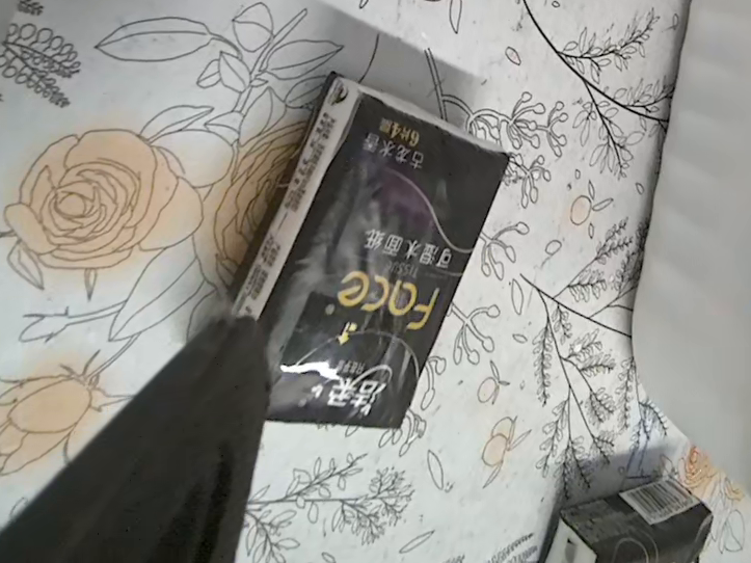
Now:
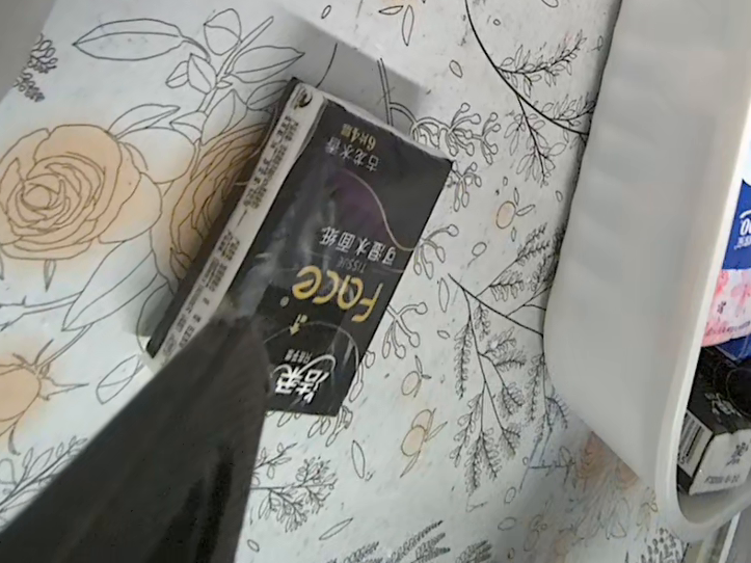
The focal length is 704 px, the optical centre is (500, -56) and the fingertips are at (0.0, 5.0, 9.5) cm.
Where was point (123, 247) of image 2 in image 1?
[165, 254]
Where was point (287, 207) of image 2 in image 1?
[327, 208]
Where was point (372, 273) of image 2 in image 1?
[426, 277]
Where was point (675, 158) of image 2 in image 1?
out of view
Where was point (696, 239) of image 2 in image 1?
out of view
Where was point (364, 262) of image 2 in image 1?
[415, 265]
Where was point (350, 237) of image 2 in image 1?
[397, 239]
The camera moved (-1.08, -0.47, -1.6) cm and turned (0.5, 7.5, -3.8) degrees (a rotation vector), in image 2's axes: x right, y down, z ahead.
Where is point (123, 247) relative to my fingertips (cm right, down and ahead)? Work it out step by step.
Match in image 1: (165, 254)
Lens distortion: small
Without the rotation = (165, 254) rotated by (-0.5, -7.5, 3.8) degrees = (20, 258)
Shift in x = 20 − 123 = -103 px
Pixels from centre = 20 − 500 = -480 px
Depth = (focal length × move right − pixels from centre × move ahead) ÷ shift = (704 × (-1.08) − (-480) × (-1.6)) ÷ (-103) = (-760.32 − 768) ÷ (-103) = -1528.32 ÷ (-103) = 14.8 cm
Right of the camera ≈ -7.9 cm
Down from the camera ≈ 6.0 cm
From the fingertips = (right, down, depth) − fingertips = (-7.9, 6.0, 14.8) − (0.0, 5.0, 9.5) = (-7.9, 1.0, 5.3) cm
Is that point where the fingertips would close? no
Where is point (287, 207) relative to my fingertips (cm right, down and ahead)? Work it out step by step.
Match in image 1: (327, 208)
Lens distortion: small
Without the rotation = (327, 208) rotated by (-0.5, -7.5, 3.8) degrees = (206, 211)
Shift in x = 206 − 287 = -81 px
Pixels from centre = 206 − 500 = -294 px
Depth = (focal length × move right − pixels from centre × move ahead) ÷ shift = (704 × (-1.08) − (-294) × (-1.6)) ÷ (-81) = (-760.32 − 470.4) ÷ (-81) = -1230.72 ÷ (-81) = 15.2 cm
Right of the camera ≈ -4.6 cm
Down from the camera ≈ 5.3 cm
From the fingertips = (right, down, depth) − fingertips = (-4.6, 5.3, 15.2) − (0.0, 5.0, 9.5) = (-4.6, 0.3, 5.7) cm
Is that point where the fingertips would close? no
